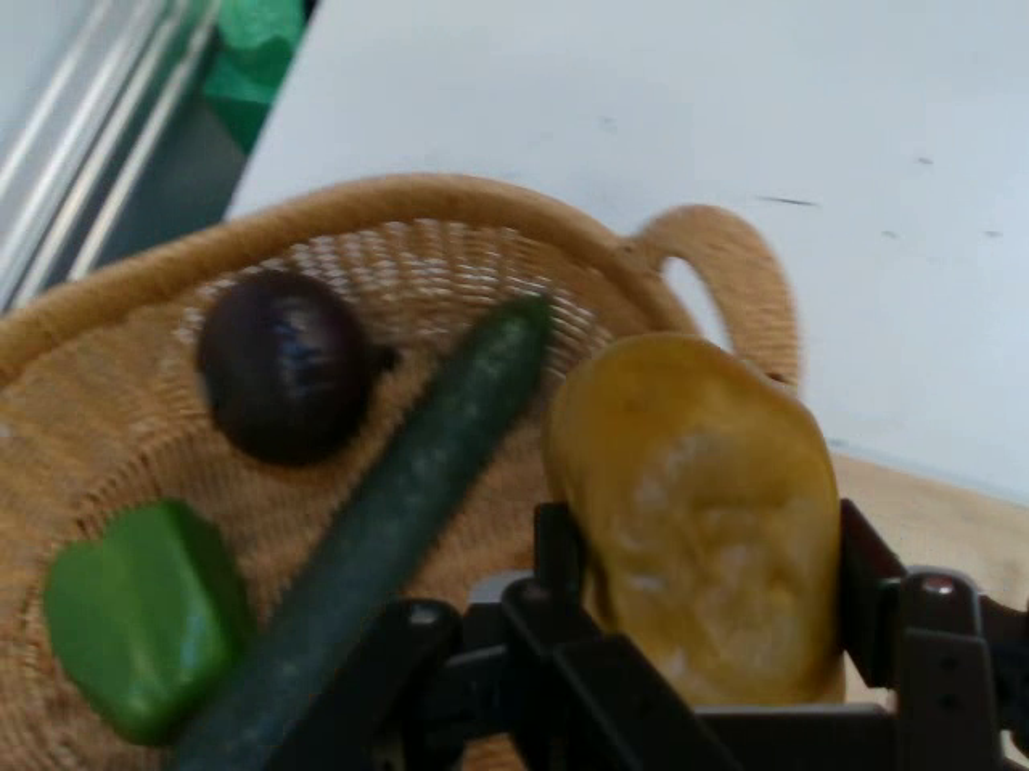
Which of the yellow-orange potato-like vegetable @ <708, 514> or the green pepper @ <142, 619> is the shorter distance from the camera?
yellow-orange potato-like vegetable
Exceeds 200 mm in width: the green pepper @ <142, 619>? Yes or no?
No.
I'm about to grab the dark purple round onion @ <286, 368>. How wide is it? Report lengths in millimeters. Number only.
75
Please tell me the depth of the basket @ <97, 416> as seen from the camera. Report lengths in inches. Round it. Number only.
17
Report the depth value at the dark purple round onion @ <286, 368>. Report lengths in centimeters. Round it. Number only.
38
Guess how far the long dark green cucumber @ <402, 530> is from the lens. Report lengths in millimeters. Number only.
365
